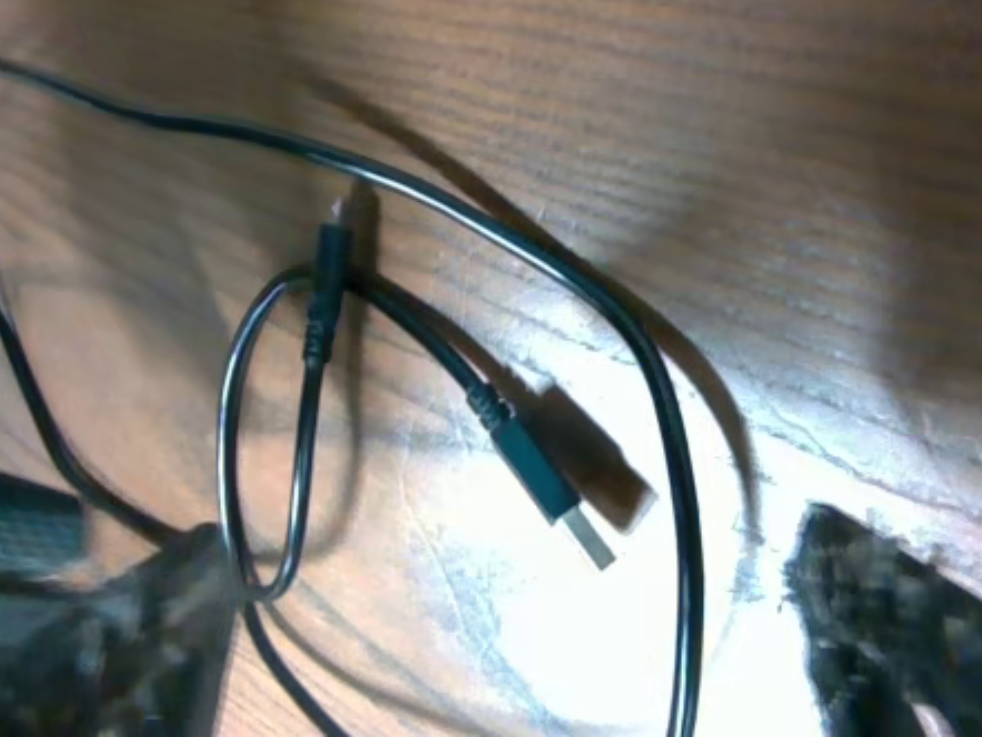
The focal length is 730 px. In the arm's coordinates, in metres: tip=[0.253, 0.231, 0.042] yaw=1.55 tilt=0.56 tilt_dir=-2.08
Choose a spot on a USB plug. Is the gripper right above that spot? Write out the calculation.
USB plug: pixel (539, 470)
Where the gripper would land: (628, 470)
Gap right in the picture ~ -0.015 m
Gap up in the picture ~ 0.001 m
Picture right, in the arm's axes = (cos(yaw), sin(yaw)) = (cos(1.55), sin(1.55)) = (0.021, 1.000)
Picture up, in the arm's axes = (-sin(yaw), cos(yaw)) = (-1.000, 0.021)
Move = gap right * picture right + gap up * picture up = -0.015 * (0.021, 1.000) + 0.001 * (-1.000, 0.021) = (-0.001, -0.015) m
Target = tip + move = (0.253, 0.231) + (-0.001, -0.015) = (0.252, 0.216) m
Length of the move = sqrt((-0.001)**2 + (-0.015)**2) = 0.015 m
Lined up (within 0.02 m)? 0.015 < 0.02, so yes
